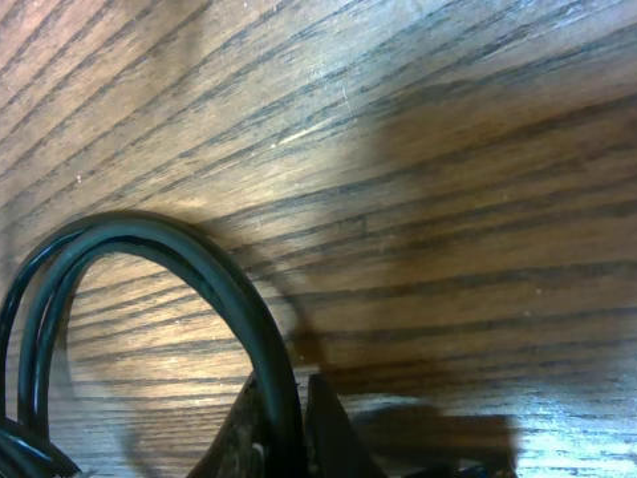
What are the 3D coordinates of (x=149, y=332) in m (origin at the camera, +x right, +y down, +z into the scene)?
(-0.048, 0.027, 0.121)

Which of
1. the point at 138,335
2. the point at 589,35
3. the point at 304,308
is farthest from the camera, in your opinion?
the point at 138,335

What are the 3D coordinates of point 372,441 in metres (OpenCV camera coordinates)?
(0.013, 0.048, 0.103)

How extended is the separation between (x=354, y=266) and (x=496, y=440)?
0.05 m

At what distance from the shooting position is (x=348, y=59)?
0.08m

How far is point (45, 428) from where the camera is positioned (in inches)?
5.60

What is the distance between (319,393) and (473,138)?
0.05 m

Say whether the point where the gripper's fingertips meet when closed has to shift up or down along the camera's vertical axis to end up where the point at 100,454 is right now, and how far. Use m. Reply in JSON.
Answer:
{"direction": "down", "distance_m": 0.042}

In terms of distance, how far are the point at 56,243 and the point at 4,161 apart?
0.03 m

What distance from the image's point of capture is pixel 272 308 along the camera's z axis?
102 millimetres

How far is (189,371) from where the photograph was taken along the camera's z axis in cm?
11.9

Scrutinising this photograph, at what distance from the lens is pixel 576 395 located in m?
0.08

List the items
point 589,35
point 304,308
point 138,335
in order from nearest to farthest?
point 589,35 → point 304,308 → point 138,335

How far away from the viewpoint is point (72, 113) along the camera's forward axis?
10.9cm

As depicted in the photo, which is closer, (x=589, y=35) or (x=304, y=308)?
(x=589, y=35)

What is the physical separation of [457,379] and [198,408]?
7.3 centimetres

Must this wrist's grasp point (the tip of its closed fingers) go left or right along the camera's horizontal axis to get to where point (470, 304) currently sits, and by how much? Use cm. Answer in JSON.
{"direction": "right", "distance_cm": 3.4}

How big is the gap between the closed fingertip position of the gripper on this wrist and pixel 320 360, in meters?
0.01

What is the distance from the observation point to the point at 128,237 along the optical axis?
10.8 cm

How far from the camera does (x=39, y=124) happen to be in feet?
0.37

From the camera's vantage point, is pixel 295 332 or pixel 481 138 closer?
pixel 481 138

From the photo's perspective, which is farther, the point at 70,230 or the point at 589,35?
the point at 70,230

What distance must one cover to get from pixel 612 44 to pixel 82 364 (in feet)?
0.51

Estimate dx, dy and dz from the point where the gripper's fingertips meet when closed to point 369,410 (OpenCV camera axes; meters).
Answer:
(0.016, 0.006, 0.006)

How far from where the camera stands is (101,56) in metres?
0.10

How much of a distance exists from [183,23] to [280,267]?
0.187 ft

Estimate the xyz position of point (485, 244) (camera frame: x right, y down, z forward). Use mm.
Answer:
(31, 1, 81)
